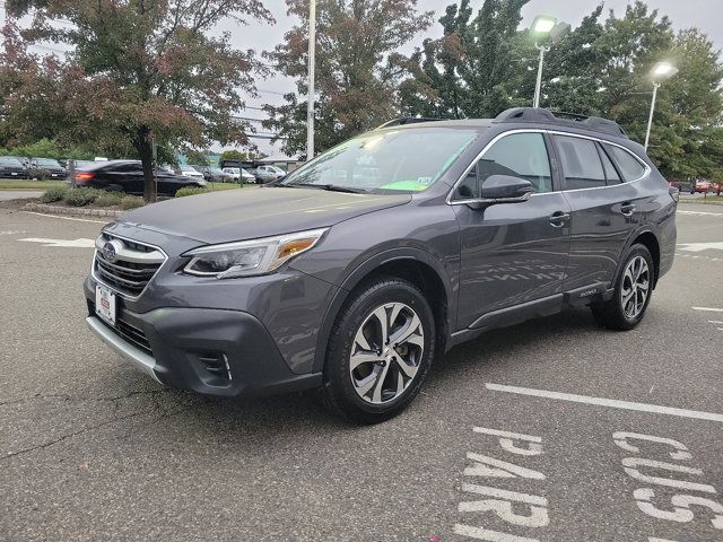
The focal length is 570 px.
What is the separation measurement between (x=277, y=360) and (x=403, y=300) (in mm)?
763

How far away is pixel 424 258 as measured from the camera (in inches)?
117

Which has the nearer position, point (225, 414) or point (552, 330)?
point (225, 414)

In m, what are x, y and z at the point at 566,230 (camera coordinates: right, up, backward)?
(1.39, 0.27, -3.87)

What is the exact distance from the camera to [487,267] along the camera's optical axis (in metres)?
3.33

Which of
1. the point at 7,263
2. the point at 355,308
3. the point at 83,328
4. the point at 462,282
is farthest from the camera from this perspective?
the point at 7,263

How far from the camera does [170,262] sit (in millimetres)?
2486

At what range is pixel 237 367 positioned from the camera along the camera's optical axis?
2416 millimetres

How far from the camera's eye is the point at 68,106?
12.6 meters

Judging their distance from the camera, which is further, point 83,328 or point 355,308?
point 83,328

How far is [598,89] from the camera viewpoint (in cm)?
3272

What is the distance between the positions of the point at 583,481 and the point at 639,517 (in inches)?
11.2

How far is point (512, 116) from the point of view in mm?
3828

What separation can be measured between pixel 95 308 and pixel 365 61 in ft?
61.3

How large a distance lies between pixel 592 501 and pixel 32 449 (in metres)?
2.46

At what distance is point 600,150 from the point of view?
4.50m

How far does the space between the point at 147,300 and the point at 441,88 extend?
2900 cm

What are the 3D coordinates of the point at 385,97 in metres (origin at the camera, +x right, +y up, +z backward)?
(0.86, 6.14, -20.14)

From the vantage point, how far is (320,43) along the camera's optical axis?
19891 mm

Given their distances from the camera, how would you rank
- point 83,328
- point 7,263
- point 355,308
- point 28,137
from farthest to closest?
point 28,137 → point 7,263 → point 83,328 → point 355,308

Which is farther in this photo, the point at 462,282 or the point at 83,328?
the point at 83,328

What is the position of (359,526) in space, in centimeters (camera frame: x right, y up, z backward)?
(-1, -95, -212)

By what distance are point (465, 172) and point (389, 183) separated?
0.45m
